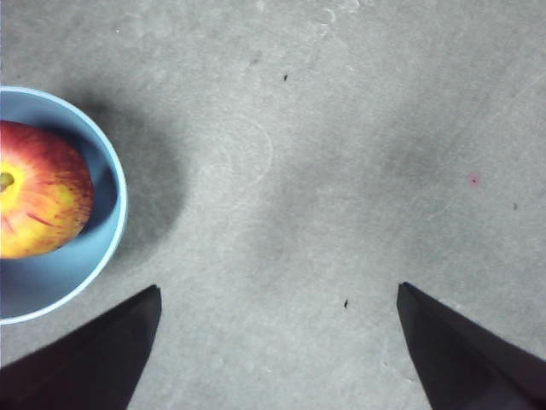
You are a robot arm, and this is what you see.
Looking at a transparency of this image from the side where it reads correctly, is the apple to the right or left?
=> Left
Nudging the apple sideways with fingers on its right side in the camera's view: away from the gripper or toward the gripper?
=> Away from the gripper
